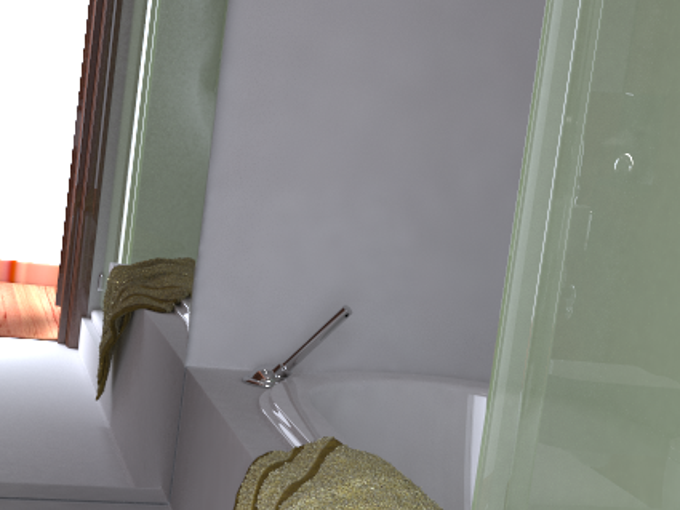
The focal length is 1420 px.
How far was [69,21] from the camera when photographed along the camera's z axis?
3.12 m

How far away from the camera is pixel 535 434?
59.2 inches

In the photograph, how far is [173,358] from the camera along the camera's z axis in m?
3.27

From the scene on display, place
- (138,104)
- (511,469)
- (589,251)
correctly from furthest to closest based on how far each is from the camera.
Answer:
1. (138,104)
2. (511,469)
3. (589,251)

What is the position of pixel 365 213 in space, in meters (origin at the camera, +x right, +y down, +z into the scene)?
(0.06, -0.10, 3.36)

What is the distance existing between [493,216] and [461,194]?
0.10 meters

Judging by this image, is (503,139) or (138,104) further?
(503,139)

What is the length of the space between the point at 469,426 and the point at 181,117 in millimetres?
958

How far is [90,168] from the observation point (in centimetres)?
317

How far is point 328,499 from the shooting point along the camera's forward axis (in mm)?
2169

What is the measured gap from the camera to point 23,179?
10.3ft

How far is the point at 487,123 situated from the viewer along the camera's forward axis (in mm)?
3401

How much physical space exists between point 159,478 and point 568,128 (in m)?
2.02

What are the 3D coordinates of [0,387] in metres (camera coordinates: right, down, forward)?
(-0.73, 0.29, 3.18)

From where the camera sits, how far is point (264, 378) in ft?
10.4

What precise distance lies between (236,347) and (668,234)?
2.14 m

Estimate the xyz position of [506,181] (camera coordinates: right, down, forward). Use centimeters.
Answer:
(40, -18, 343)

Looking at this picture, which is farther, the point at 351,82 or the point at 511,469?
the point at 351,82

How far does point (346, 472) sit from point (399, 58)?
1321 mm

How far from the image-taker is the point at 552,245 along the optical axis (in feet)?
4.96

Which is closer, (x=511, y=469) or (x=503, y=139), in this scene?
(x=511, y=469)

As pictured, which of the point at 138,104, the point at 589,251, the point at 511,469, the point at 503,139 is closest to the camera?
the point at 589,251

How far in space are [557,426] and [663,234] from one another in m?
0.27
